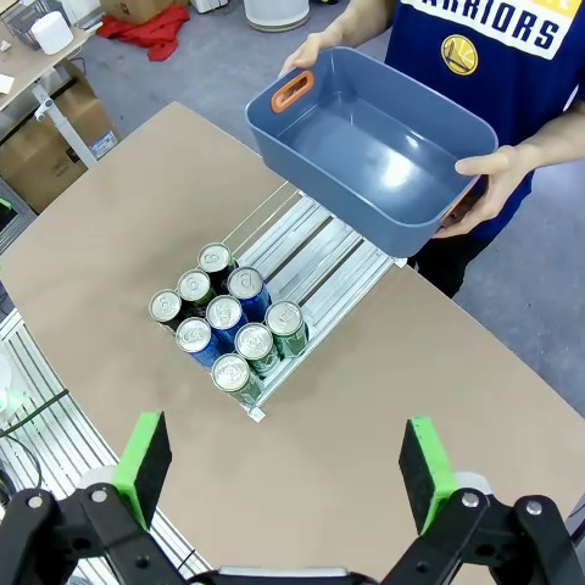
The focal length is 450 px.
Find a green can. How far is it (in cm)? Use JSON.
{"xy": [285, 322], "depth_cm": 60.2}
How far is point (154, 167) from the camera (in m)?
0.914
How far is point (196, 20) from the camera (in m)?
2.458
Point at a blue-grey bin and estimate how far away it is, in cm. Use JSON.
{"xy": [358, 134], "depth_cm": 59.4}
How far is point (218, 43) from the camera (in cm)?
231.9
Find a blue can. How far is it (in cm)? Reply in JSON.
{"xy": [196, 340], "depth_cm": 60.6}
